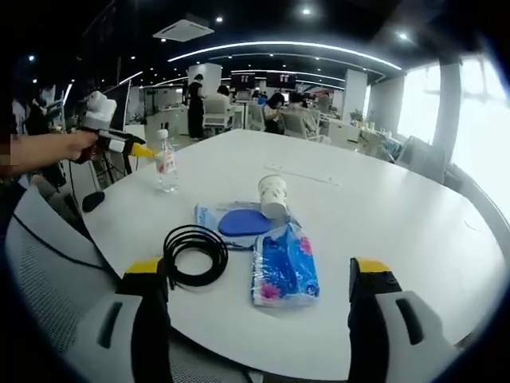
> Suppose a cable pulls the blue printed tissue pack @ column 284, row 267 and the worktop @ column 398, row 215 toward the lens at the same speed. Does the worktop @ column 398, row 215 arrive first?
No.
> If the worktop @ column 398, row 215 were packed so it is in the same image column as the blue printed tissue pack @ column 284, row 267, would that mean pushing it right?
No.
> Would denying that the worktop @ column 398, row 215 is to the left of the blue printed tissue pack @ column 284, row 267 be a mistake?
No.
> Would the blue printed tissue pack @ column 284, row 267 need a longer hook than the worktop @ column 398, row 215 to pull it in to the camera?
No.
> If this image loads line by line from the top down, which of the blue printed tissue pack @ column 284, row 267 or the white paper cup @ column 272, row 195 appears on screen first?
The white paper cup.
